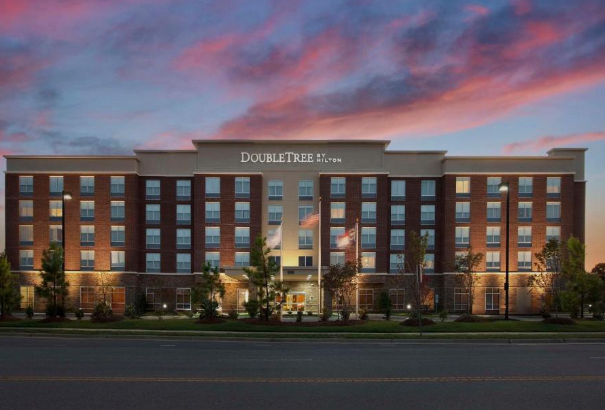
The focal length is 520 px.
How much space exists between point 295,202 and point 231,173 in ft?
23.4

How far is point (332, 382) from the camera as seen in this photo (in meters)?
12.9

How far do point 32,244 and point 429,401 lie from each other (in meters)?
50.9

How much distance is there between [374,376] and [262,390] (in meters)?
3.44

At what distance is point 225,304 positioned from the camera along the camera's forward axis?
52.2 metres

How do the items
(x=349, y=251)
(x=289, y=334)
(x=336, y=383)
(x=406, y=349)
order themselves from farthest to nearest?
(x=349, y=251) → (x=289, y=334) → (x=406, y=349) → (x=336, y=383)

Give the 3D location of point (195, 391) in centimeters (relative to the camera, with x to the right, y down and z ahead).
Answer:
(-241, 421, 1167)

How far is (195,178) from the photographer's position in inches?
2067

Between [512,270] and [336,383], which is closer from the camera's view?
[336,383]

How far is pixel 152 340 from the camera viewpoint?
933 inches

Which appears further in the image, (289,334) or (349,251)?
(349,251)

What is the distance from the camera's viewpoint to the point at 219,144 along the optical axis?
52.7 metres

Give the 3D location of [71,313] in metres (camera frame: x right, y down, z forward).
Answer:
(-21.52, 10.14, 48.11)

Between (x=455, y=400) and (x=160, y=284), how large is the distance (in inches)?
1778

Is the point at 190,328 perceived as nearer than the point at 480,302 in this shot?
Yes

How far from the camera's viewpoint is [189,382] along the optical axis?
1277 centimetres

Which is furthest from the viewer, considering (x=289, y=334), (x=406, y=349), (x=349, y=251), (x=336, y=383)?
(x=349, y=251)

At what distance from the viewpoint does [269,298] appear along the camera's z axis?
32719mm

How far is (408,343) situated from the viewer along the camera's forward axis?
22853 mm

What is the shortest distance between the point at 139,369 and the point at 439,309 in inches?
1621

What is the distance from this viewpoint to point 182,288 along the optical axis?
52.6 m

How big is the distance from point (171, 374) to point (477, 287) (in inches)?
1707

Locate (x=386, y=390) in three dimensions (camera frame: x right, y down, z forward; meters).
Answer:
(1.92, 4.25, 11.92)
